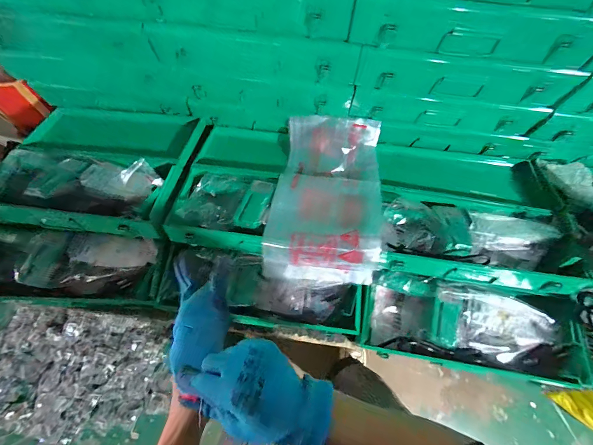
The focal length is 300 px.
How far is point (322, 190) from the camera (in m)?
0.533
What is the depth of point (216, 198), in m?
0.546
